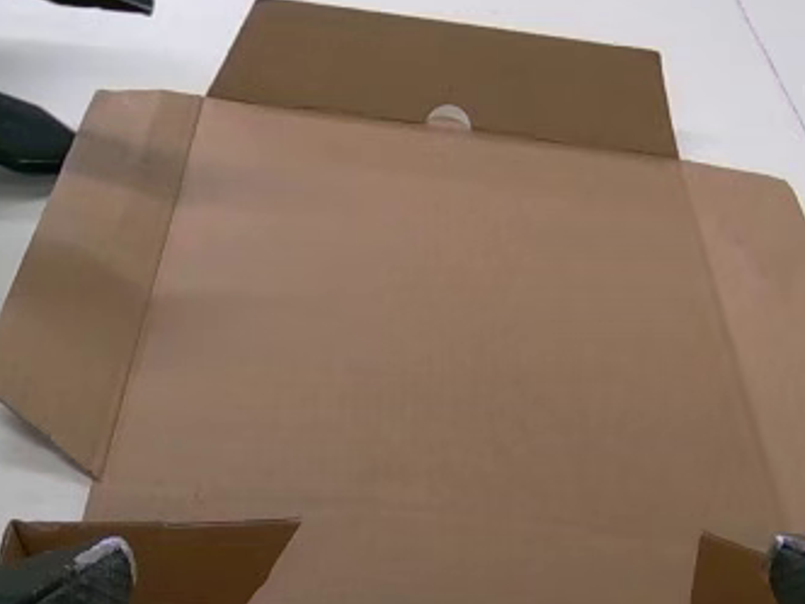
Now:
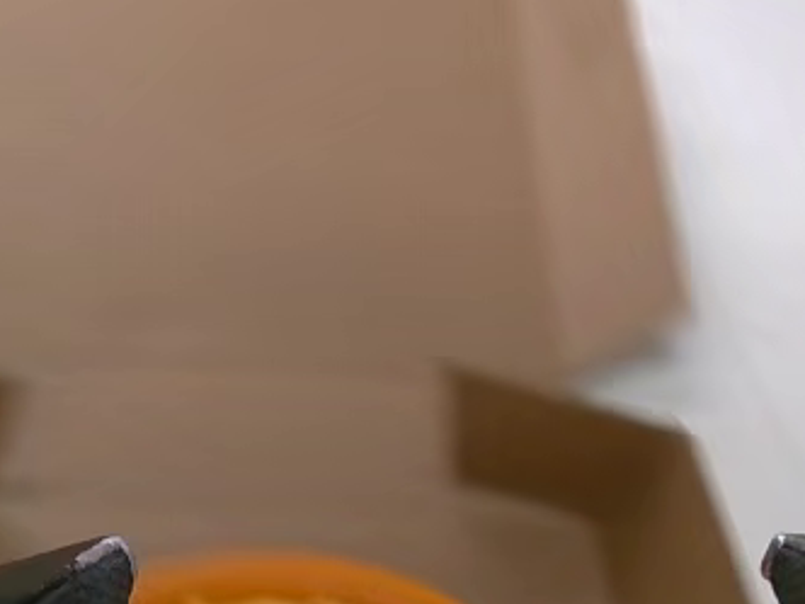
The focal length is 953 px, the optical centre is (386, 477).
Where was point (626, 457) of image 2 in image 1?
out of view
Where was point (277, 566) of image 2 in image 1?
out of view
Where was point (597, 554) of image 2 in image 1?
out of view
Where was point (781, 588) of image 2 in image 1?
on the gripper
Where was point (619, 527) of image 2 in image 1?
out of view
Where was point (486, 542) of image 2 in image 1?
out of view
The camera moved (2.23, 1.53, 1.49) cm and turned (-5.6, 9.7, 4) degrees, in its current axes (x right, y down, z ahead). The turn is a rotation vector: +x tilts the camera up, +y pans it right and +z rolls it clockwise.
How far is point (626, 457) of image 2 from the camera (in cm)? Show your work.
In image 1: out of view, so can't triangulate
Depth ~ 24.7 cm
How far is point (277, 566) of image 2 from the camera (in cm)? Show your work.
In image 1: out of view, so can't triangulate
Depth ~ 22.3 cm
